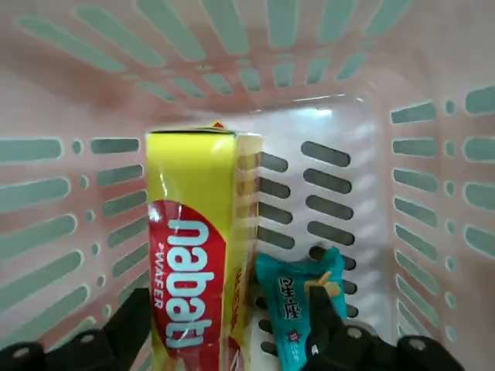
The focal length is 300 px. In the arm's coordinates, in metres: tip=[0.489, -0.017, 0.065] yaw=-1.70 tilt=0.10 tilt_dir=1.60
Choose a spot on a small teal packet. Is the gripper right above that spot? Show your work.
Small teal packet: pixel (290, 301)
Spot straight below the gripper: (232, 291)
Gap right in the image: about 0.031 m
Gap up in the image: about -0.016 m
Image right, in the arm's axes = (cos(yaw), sin(yaw)) = (cos(-1.70), sin(-1.70)) = (-0.129, -0.992)
Image up, in the arm's axes = (-sin(yaw), cos(yaw)) = (0.992, -0.129)
Move = gap right * image right + gap up * image up = 0.031 * (-0.129, -0.992) + (-0.016) * (0.992, -0.129) = (-0.020, -0.029) m
Goal = tip + move = (0.489, -0.017) + (-0.020, -0.029) = (0.469, -0.046) m
Distance to move = sqrt((-0.020)^2 + (-0.029)^2) = 0.035 m
Lined up (within 0.02 m)? 0.035 >= 0.02, so no
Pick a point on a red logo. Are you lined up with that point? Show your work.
Red logo: pixel (198, 232)
Spot straight below the gripper: (232, 291)
Gap right in the image: about -0.007 m
Gap up in the image: about 0.041 m
Image right, in the arm's axes = (cos(yaw), sin(yaw)) = (cos(-1.70), sin(-1.70)) = (-0.129, -0.992)
Image up, in the arm's axes = (-sin(yaw), cos(yaw)) = (0.992, -0.129)
Move = gap right * image right + gap up * image up = -0.007 * (-0.129, -0.992) + 0.041 * (0.992, -0.129) = (0.042, 0.002) m
Goal = tip + move = (0.489, -0.017) + (0.042, 0.002) = (0.531, -0.015) m
Distance to move = sqrt(0.042^2 + 0.002^2) = 0.042 m
Lined up (within 0.02 m)? 0.042 >= 0.02, so no
